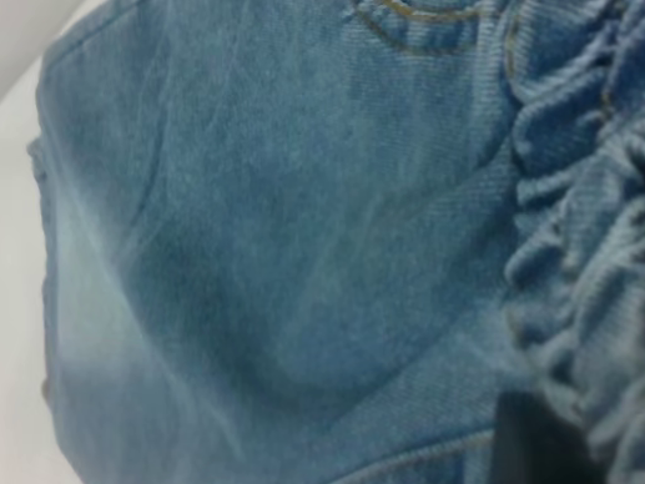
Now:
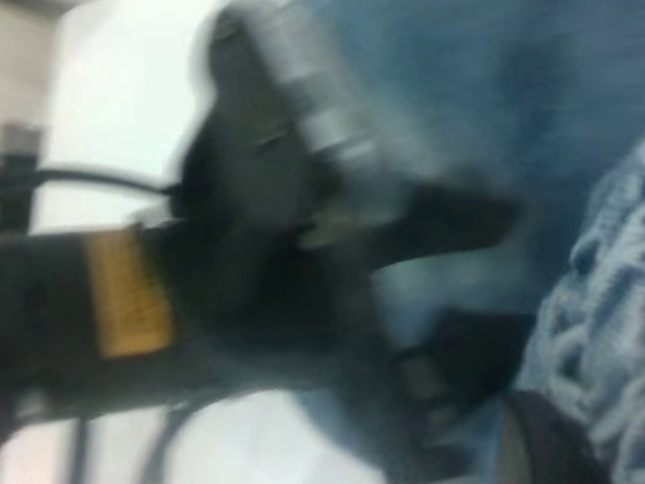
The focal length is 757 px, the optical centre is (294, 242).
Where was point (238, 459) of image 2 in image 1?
out of view
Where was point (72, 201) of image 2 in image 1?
out of view
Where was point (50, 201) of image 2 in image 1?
out of view
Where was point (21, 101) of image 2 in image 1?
out of view
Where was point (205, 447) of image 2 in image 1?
out of view
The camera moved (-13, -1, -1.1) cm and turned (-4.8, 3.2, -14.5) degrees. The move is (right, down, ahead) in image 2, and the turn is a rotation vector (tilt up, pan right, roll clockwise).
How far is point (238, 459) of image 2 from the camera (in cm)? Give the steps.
Same point in image 1: out of view, so can't triangulate
Depth by eye: about 45.5 cm
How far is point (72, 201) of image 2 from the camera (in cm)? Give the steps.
Same point in image 1: out of view, so can't triangulate
Depth by eye: about 74.4 cm
